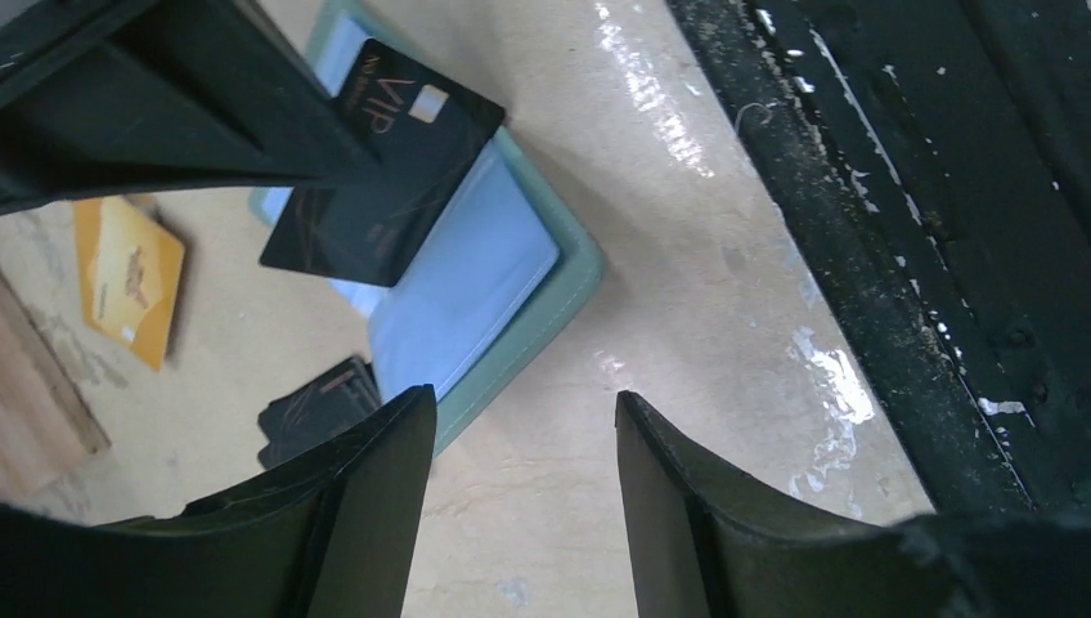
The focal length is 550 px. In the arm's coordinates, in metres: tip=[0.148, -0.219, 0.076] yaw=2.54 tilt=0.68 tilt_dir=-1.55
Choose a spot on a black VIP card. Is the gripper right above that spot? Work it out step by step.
Black VIP card: at (386, 180)
Where the gripper would land: (605, 331)
Gap right in the picture: about -0.066 m
Gap up in the picture: about 0.054 m
Picture right, in the arm's axes = (cos(yaw), sin(yaw)) = (cos(2.54), sin(2.54)) = (-0.824, 0.566)
Picture up, in the arm's axes = (-sin(yaw), cos(yaw)) = (-0.566, -0.824)
Move = gap right * picture right + gap up * picture up = -0.066 * (-0.824, 0.566) + 0.054 * (-0.566, -0.824) = (0.024, -0.082) m
Goal = tip + move = (0.148, -0.219) + (0.024, -0.082) = (0.172, -0.301) m
Distance to move = sqrt(0.024^2 + (-0.082)^2) = 0.085 m
Lined up (within 0.02 m)? 0.085 >= 0.02, so no
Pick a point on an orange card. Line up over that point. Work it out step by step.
Orange card: at (126, 277)
Where the gripper would land: (605, 331)
Gap right in the picture: about -0.255 m
Gap up in the picture: about -0.003 m
Picture right, in the arm's axes = (cos(yaw), sin(yaw)) = (cos(2.54), sin(2.54)) = (-0.824, 0.566)
Picture up, in the arm's axes = (-sin(yaw), cos(yaw)) = (-0.566, -0.824)
Move = gap right * picture right + gap up * picture up = -0.255 * (-0.824, 0.566) + (-0.003) * (-0.566, -0.824) = (0.212, -0.142) m
Goal = tip + move = (0.148, -0.219) + (0.212, -0.142) = (0.360, -0.361) m
Distance to move = sqrt(0.212^2 + (-0.142)^2) = 0.255 m
Lined up before moving (within 0.02 m)? 0.255 >= 0.02, so no
